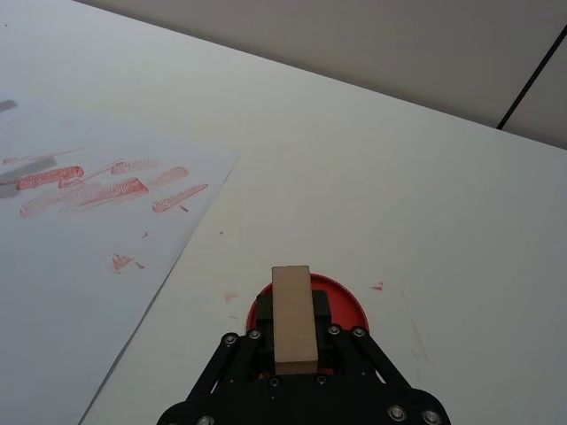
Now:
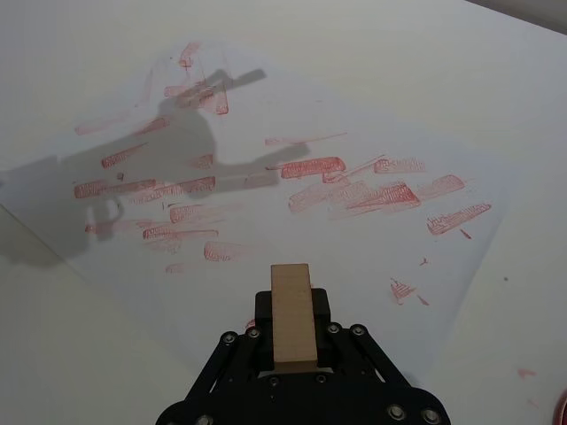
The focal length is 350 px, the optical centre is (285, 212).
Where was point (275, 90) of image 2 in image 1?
[20, 118]
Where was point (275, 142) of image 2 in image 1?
[14, 160]
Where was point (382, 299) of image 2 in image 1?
[102, 272]
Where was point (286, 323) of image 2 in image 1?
moved
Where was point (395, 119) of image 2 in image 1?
[134, 131]
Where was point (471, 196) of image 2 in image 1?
[193, 180]
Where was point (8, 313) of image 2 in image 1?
out of view
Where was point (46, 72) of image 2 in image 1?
out of view
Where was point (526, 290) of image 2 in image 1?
[230, 241]
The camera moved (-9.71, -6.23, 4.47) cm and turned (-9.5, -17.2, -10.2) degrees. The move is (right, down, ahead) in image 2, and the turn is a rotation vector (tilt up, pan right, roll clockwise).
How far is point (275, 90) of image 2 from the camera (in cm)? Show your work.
In image 1: (20, 118)
Lens distortion: small
Without the rotation = (20, 118) rotated by (9.5, 17.2, 10.2) degrees = (169, 39)
Shift in x = 169 − 275 = -106 px
Pixels from centre = 169 − 285 = -116 px
Depth = (focal length × move right − pixels from centre × move ahead) ÷ shift = (350 × (-9.71) − (-116) × 4.47) ÷ (-106) = (-3398.5 − (-518.52)) ÷ (-106) = -2879.98 ÷ (-106) = 27.2 cm
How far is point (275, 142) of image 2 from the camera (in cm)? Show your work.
In image 1: (14, 160)
Lens distortion: small
Without the rotation = (14, 160) rotated by (9.5, 17.2, 10.2) degrees = (162, 78)
Shift in x = 162 − 275 = -113 px
Pixels from centre = 162 − 285 = -123 px
Depth = (focal length × move right − pixels from centre × move ahead) ÷ shift = (350 × (-9.71) − (-123) × 4.47) ÷ (-113) = (-3398.5 − (-549.81)) ÷ (-113) = -2848.69 ÷ (-113) = 25.2 cm
